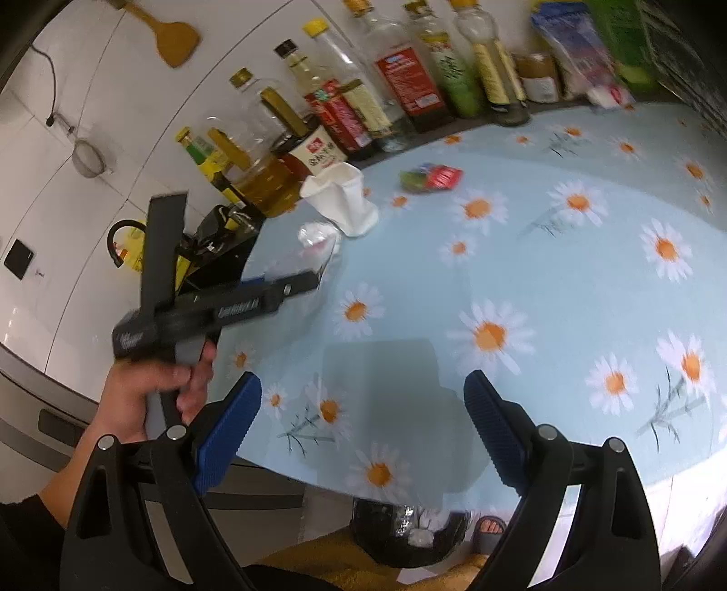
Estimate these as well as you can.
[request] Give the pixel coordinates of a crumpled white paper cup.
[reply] (341, 198)
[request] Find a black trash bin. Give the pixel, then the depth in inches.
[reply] (409, 532), 17 in
